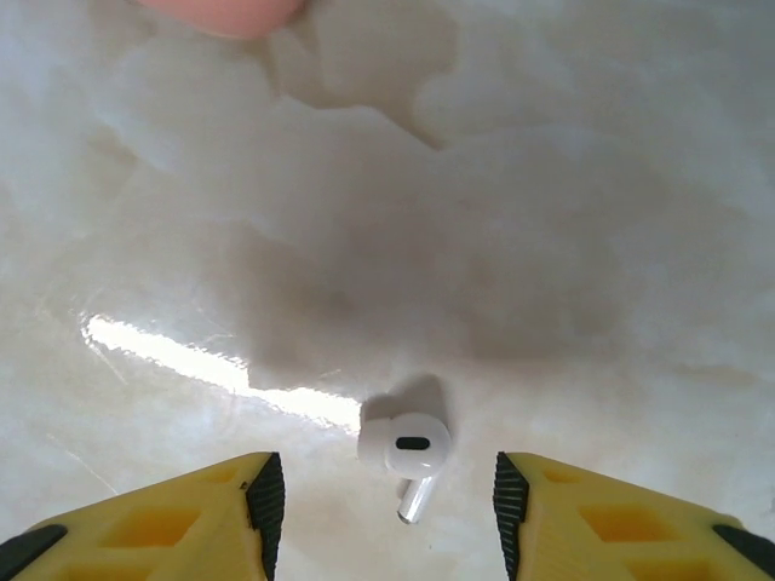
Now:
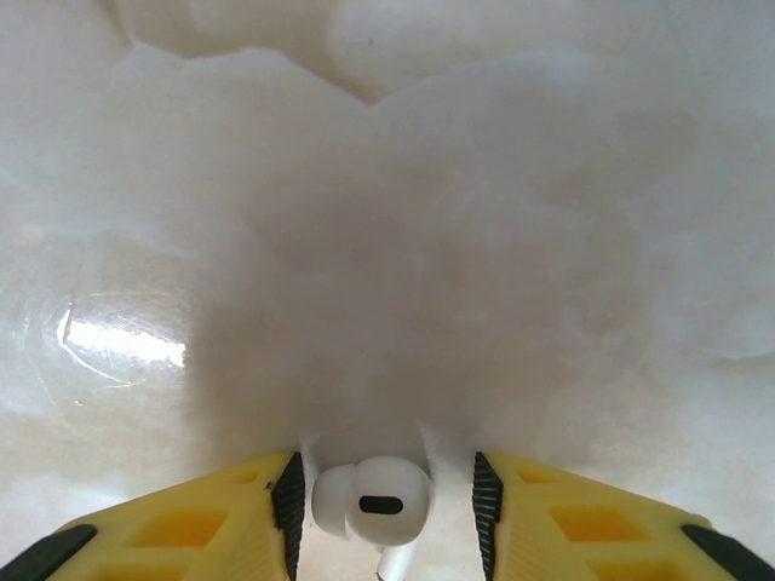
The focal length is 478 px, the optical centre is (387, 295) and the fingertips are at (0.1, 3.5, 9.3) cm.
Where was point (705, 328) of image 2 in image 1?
[670, 339]
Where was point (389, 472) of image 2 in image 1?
[419, 424]
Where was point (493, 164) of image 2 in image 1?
[517, 200]
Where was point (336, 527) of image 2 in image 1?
[374, 464]
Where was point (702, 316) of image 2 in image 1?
[668, 330]
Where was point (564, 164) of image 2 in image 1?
[569, 205]
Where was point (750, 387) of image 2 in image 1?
[704, 390]
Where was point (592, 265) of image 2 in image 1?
[585, 282]
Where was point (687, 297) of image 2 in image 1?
[657, 314]
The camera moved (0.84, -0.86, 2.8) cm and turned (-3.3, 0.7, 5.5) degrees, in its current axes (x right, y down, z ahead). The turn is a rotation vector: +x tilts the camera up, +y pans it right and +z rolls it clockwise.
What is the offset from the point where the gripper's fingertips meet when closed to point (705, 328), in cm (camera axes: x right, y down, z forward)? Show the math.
Match in image 1: (670, 339)
Lens distortion: small
With the camera's turn undone = (670, 339) rotated by (3.3, -0.7, -5.5) degrees = (663, 284)
Parallax in y = 284 − 328 = -44 px
Pixels from centre = 284 − 295 = -11 px
Depth = (focal length × move down − pixels from centre × move ahead) / parallax = (478 × (-0.86) − (-11) × 2.8) / (-44) = (-411.08 − (-30.8)) / (-44) = -380.28 / (-44) = 8.6 cm
Right of the camera = (x − centre x) × depth / focal length = (705 − 387) × 8.6 / 478 = 5.7 cm
Down from the camera = (y − centre y) × depth / focal length = (328 − 295) × 8.6 / 478 = 0.6 cm
From the fingertips = (right, down, depth) − fingertips = (5.7, 0.6, 8.6) − (0.1, 3.5, 9.3) = (5.6, -2.9, -0.7) cm
Is that point where the fingertips would close? no
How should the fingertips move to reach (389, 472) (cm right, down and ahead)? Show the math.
Match in image 1: (419, 424)
Lens distortion: small
With the camera's turn undone = (419, 424) rotated by (3.3, -0.7, -5.5) degrees = (423, 392)
Parallax in y = 392 − 472 = -80 px
Pixels from centre = 392 − 295 = 97 px
Depth = (focal length × move down − pixels from centre × move ahead) / parallax = (478 × (-0.86) − 97 × 2.8) / (-80) = (-411.08 − 271.6) / (-80) = -682.68 / (-80) = 8.5 cm
Right of the camera = (x − centre x) × depth / focal length = (389 − 387) × 8.5 / 478 = 0.0 cm
Down from the camera = (y − centre y) × depth / focal length = (472 − 295) × 8.5 / 478 = 3.1 cm
From the fingertips = (right, down, depth) − fingertips = (0.0, 3.1, 8.5) − (0.1, 3.5, 9.3) = (-0.1, -0.4, -0.8) cm
Is that point where the fingertips would close? yes
